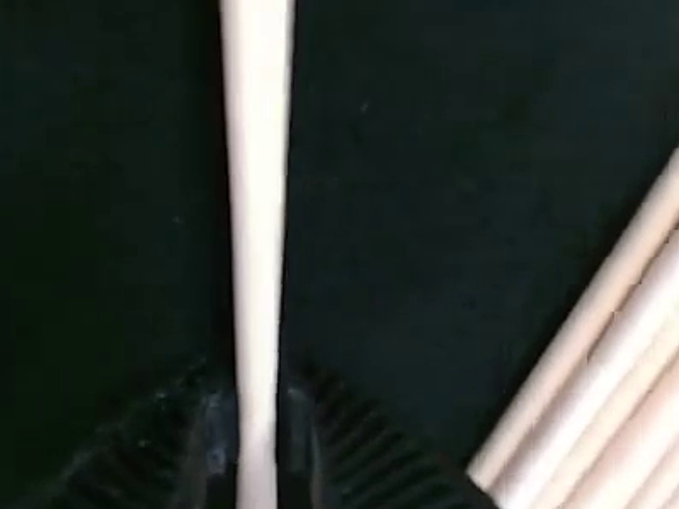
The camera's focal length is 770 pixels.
How far does the spot at pixel (121, 433) lie from the point of view of this shot?
Options: 22 cm | 10 cm | 5 cm | 2 cm
Answer: 10 cm
depth of the single chopstick located at (256, 131)
Options: 5 cm | 11 cm | 2 cm | 23 cm
Answer: 11 cm
At what distance from the camera does the spot at pixel (593, 406) appear?
Options: 6 cm | 12 cm | 18 cm | 8 cm
Answer: 12 cm
From the camera, how far is the spot at pixel (393, 70)?
Options: 6 cm | 10 cm
Answer: 10 cm
Could you tell me how far apart the single chopstick located at (256, 131) and the spot at pixel (118, 450) really are?
Options: 17 cm | 2 cm | 5 cm | 9 cm
Answer: 5 cm
